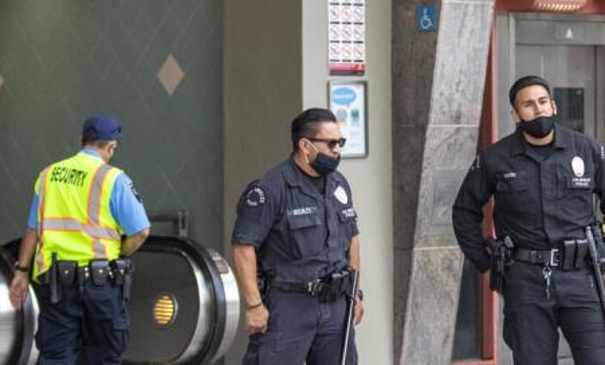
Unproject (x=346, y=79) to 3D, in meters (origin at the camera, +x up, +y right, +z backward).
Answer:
(0.67, 0.29, -12.56)

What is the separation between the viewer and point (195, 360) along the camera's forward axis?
11.9 metres

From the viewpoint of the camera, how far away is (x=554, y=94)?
13.7 meters

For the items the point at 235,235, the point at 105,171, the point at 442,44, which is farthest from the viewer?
the point at 442,44

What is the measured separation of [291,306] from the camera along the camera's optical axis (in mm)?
8206

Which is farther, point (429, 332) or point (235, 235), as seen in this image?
point (429, 332)

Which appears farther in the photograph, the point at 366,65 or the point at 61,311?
the point at 366,65

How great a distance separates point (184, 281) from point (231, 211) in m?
1.25

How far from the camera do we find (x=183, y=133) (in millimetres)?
13359

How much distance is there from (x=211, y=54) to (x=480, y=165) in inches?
192

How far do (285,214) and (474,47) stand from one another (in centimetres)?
477

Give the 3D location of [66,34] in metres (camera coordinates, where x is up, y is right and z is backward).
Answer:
(1.11, -1.77, -14.55)

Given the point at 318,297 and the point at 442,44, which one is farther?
the point at 442,44

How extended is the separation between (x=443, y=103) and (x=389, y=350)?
1684mm

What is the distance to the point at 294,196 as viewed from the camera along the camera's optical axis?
8.26 meters

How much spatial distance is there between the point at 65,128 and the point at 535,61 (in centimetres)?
360

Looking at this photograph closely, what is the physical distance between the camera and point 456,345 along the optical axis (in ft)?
43.8

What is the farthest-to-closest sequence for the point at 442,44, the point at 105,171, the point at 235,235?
the point at 442,44
the point at 105,171
the point at 235,235

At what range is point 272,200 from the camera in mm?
8220

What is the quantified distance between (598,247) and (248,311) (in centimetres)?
157

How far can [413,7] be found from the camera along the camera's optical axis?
498 inches

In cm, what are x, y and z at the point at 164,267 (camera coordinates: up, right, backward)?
(-53, -86, -1196)

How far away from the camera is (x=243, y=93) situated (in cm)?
1285
